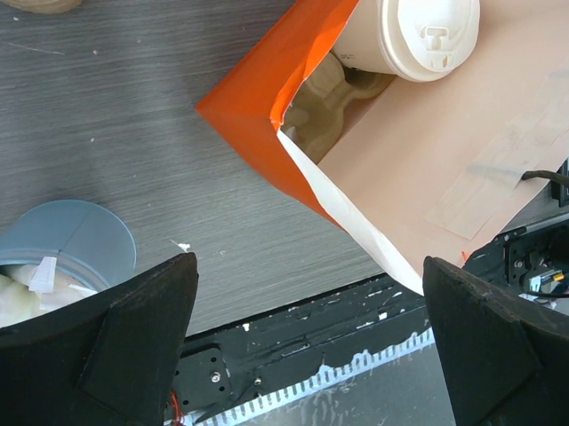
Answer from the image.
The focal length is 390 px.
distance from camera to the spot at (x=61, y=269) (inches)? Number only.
8.7
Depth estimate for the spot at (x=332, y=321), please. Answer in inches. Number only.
18.5
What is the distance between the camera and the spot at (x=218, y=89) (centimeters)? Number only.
33.9
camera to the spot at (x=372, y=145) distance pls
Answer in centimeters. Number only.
31.2
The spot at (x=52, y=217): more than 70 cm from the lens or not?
No
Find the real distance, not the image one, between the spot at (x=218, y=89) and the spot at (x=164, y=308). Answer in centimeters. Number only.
25.9
